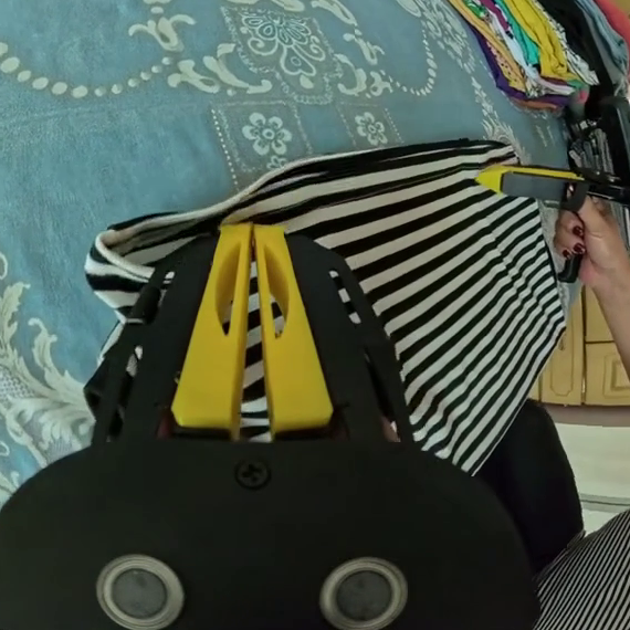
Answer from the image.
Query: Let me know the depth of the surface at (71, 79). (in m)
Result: 0.130
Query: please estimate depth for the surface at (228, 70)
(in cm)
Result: 19.6
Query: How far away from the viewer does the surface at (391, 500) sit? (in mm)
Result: 55
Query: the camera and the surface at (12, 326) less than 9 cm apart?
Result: no
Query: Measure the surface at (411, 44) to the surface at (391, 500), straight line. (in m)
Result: 0.528
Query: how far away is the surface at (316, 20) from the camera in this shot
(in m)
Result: 0.247
